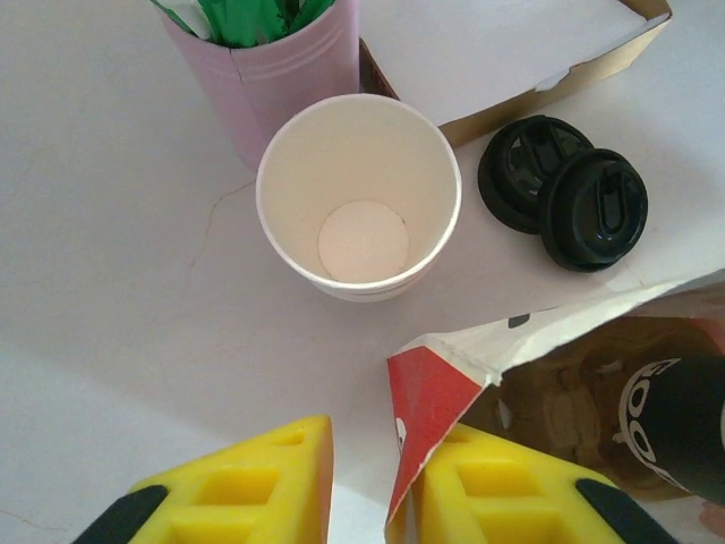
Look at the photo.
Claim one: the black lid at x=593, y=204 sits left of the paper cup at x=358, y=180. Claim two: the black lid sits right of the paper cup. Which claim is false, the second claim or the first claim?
the first claim
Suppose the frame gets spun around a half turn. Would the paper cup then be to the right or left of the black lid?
right
